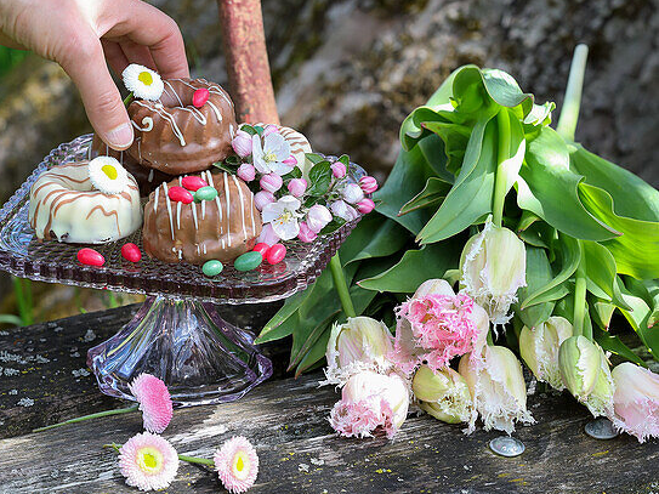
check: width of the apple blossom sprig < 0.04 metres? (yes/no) no
